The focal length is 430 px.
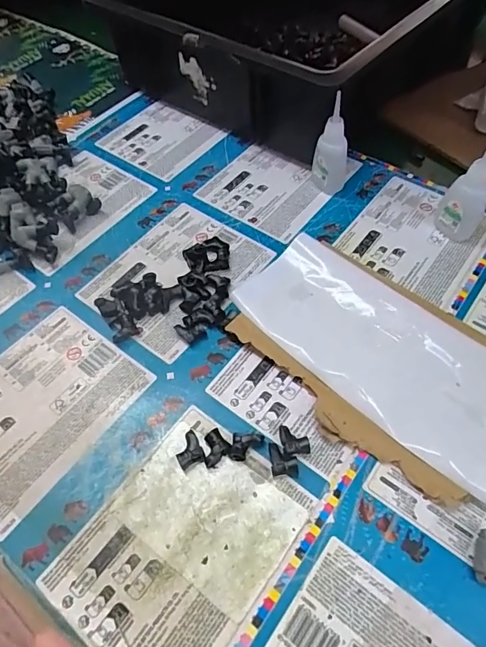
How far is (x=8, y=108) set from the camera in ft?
1.54

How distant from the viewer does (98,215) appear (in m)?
0.40

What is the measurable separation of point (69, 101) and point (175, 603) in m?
0.52

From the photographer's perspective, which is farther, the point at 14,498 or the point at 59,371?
the point at 59,371

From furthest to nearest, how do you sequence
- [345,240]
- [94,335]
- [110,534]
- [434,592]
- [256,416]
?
[345,240] → [94,335] → [256,416] → [110,534] → [434,592]

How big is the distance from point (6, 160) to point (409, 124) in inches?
15.72

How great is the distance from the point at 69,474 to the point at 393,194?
13.81 inches

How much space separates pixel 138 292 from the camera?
33.7 cm

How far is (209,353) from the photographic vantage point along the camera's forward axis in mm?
317

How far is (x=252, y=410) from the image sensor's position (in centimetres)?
29.4

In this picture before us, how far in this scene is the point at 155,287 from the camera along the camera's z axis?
0.34 meters

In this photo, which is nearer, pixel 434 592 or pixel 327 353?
pixel 434 592

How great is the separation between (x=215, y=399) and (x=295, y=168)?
0.25 metres

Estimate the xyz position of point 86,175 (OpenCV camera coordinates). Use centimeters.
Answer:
(-15.6, -14.8, 43.3)

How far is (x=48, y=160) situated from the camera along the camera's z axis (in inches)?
16.92

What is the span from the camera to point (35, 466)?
278mm

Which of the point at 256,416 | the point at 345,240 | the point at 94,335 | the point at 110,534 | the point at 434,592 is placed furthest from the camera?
the point at 345,240

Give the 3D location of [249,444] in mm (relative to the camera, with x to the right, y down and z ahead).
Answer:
(4, 77, 275)

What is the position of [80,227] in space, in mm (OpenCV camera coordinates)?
(-148, -87, 394)

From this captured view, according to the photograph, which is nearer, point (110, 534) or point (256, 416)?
point (110, 534)

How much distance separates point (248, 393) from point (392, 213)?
0.21m

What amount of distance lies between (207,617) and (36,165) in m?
0.40

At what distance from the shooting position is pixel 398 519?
25.2 cm
